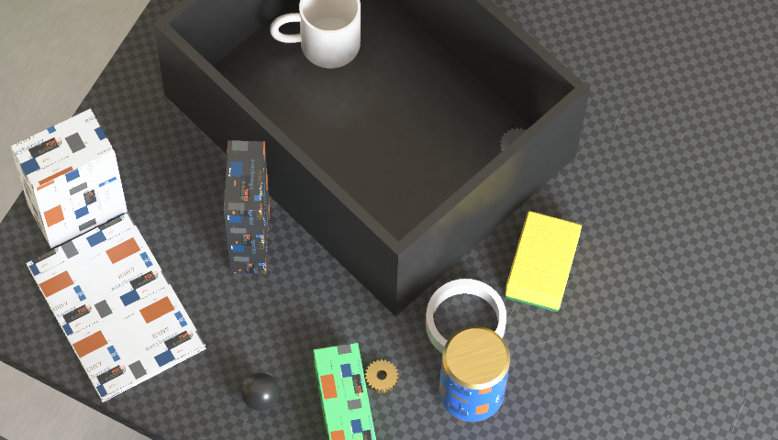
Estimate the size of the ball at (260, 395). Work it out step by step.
Real size: about 4.2 cm
Edge pixels: (260, 372), (260, 410)
Size in pixels = 410 - 372 = 38 px
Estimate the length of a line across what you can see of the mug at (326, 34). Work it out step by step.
Real size: about 10.6 cm
Edge pixels: (272, 34), (360, 34)
Size in pixels = 360 - 272 = 88 px
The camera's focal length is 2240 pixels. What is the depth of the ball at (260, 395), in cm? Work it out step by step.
Depth = focal length * real size / size in pixels = 2240 * 4.2 / 38 = 247.6 cm
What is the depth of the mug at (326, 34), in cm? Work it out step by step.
Depth = focal length * real size / size in pixels = 2240 * 10.6 / 88 = 269.8 cm
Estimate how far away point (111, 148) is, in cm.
248.5
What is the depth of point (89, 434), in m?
3.148
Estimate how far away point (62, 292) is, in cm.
257.0
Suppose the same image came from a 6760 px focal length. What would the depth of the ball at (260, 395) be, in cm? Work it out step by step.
Depth = focal length * real size / size in pixels = 6760 * 4.2 / 38 = 747.2 cm
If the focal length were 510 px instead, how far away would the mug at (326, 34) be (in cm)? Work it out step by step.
Depth = focal length * real size / size in pixels = 510 * 10.6 / 88 = 61.4 cm
